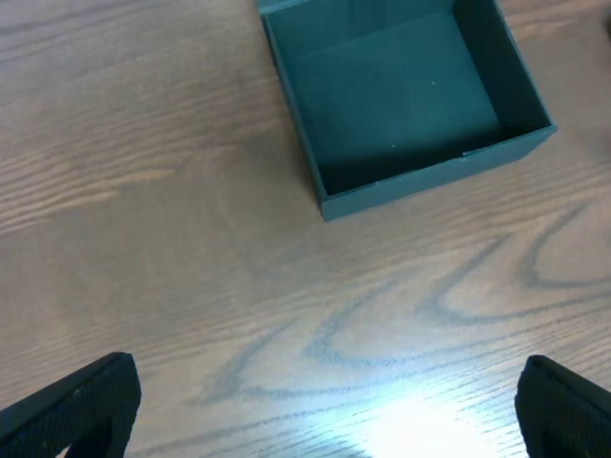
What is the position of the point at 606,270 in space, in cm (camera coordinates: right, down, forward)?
(28.2, 3.9, 37.2)

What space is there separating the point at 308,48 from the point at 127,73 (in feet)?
0.65

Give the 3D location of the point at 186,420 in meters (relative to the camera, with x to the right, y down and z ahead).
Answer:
(-0.110, 0.177, 0.385)

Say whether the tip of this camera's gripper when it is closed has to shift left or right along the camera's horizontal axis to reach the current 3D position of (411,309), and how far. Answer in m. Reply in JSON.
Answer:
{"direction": "right", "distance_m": 0.096}

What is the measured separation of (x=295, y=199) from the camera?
41.2cm

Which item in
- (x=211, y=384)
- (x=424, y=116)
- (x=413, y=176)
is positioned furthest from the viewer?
(x=424, y=116)

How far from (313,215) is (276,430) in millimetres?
202

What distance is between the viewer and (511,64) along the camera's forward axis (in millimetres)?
352

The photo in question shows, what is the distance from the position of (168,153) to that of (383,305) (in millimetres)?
266

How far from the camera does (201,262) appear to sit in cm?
41.0

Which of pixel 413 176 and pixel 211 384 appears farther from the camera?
pixel 211 384

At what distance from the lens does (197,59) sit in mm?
450

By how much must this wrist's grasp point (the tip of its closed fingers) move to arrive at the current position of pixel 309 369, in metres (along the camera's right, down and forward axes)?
(0.001, 0.096, 0.287)

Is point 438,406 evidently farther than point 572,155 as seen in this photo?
No

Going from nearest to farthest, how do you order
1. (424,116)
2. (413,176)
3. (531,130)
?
1. (413,176)
2. (531,130)
3. (424,116)

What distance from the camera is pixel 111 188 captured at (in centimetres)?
43.2

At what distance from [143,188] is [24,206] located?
12.6cm

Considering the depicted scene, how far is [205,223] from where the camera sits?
0.42 metres

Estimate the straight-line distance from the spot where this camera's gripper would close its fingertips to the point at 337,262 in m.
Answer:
0.30

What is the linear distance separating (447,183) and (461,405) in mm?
206

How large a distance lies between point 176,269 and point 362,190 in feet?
0.67

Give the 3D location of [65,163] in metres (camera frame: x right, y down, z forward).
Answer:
(-0.251, -0.069, 0.442)

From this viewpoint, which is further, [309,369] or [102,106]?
[102,106]

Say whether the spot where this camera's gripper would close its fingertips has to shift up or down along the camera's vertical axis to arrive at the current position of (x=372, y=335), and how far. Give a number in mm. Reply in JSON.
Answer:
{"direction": "down", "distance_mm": 65}

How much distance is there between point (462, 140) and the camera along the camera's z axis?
16.00 inches

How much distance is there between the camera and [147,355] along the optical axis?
1.308 ft

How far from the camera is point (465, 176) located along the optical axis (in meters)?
0.39
